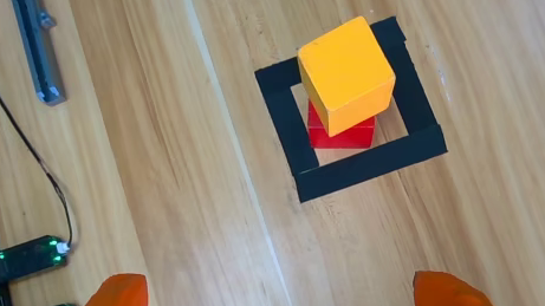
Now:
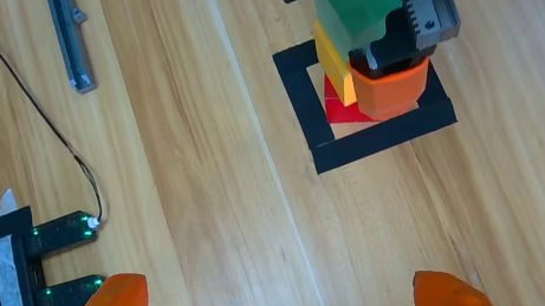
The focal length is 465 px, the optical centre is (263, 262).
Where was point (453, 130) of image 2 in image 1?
[442, 160]
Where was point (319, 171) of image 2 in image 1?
[302, 200]
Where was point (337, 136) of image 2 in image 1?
[322, 162]
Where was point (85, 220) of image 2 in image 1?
[54, 245]
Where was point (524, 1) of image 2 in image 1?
[521, 24]
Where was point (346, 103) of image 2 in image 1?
[331, 128]
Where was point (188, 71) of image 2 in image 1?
[165, 86]
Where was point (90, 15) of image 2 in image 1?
[59, 21]
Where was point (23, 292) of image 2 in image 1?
out of view
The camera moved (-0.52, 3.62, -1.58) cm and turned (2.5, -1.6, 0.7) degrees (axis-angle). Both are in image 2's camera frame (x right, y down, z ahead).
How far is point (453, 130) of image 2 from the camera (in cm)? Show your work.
In image 1: (442, 160)
Lens distortion: small
Without the rotation = (442, 160) rotated by (-2.5, 1.6, -0.7) degrees = (454, 178)
Disparity in y = 178 - 130 = 48 px
Pixels from centre = 178 - 262 = -84 px
Depth = (focal length · move down - pixels from centre · move ahead) / disparity = (465 · 3.62 - (-84) · (-1.58)) / 48 = (1683.3 - 132.72) / 48 = 1550.58 / 48 = 32.3 cm
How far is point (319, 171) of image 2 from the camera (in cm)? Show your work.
In image 1: (302, 200)
Lens distortion: small
Without the rotation = (302, 200) rotated by (-2.5, 1.6, -0.7) degrees = (314, 220)
Disparity in y = 220 - 171 = 49 px
Pixels from centre = 220 - 262 = -42 px
Depth = (focal length · move down - pixels from centre · move ahead) / disparity = (465 · 3.62 - (-42) · (-1.58)) / 49 = (1683.3 - 66.36) / 49 = 1616.94 / 49 = 33.0 cm
